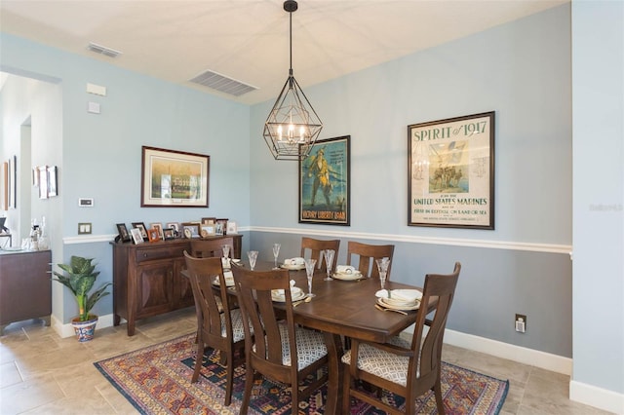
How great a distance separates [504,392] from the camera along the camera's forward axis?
7.41 feet

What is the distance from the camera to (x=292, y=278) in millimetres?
2566

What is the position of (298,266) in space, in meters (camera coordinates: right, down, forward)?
(-0.12, 0.52, 2.88)

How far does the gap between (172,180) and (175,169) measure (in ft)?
0.47

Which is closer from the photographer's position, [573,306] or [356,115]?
[573,306]

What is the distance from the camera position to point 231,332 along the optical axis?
2133 mm

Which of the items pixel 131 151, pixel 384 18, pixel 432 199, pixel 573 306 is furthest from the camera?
pixel 131 151

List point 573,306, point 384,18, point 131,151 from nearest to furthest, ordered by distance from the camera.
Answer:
point 573,306 < point 384,18 < point 131,151

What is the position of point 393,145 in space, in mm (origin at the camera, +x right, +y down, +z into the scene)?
(863, -656, 3434)

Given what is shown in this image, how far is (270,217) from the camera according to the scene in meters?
4.69

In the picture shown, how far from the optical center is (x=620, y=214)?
2.03 meters

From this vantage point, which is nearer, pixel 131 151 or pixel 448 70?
pixel 448 70

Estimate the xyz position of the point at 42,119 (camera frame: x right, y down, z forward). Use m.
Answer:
(-3.14, -1.03, 3.77)

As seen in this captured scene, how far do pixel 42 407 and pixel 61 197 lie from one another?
1.98 metres

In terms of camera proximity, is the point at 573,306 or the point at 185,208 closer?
the point at 573,306

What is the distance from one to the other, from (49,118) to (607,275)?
5.22 metres

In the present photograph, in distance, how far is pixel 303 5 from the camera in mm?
2484

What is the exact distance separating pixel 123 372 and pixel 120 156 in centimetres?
228

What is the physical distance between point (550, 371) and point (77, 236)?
14.6 ft

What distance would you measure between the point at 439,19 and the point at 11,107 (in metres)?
6.11

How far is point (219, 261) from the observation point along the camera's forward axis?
199 cm

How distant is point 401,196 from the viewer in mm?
3375

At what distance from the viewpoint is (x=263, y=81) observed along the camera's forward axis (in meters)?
4.00
